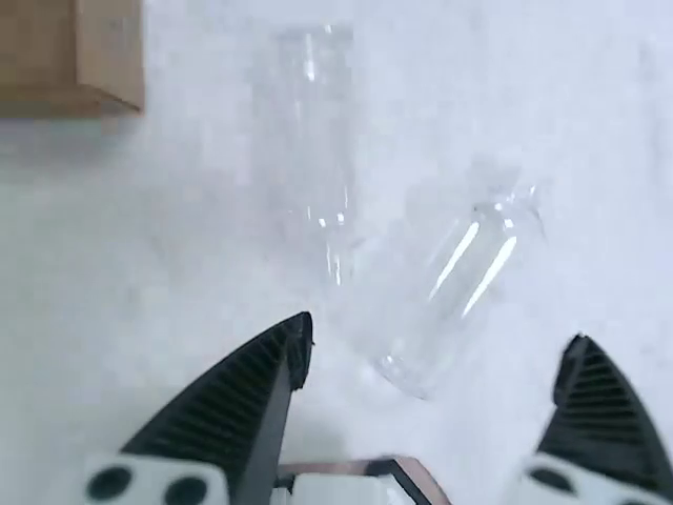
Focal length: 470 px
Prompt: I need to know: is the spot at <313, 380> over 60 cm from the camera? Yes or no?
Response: no

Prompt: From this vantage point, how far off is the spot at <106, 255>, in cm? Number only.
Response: 25.1

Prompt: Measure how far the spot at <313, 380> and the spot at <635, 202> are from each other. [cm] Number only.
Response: 19.1

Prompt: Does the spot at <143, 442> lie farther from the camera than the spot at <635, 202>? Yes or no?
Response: no

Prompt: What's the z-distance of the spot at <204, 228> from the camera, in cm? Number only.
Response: 25.0

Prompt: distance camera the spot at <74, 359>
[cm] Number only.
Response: 25.7

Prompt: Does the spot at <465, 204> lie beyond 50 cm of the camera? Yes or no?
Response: no

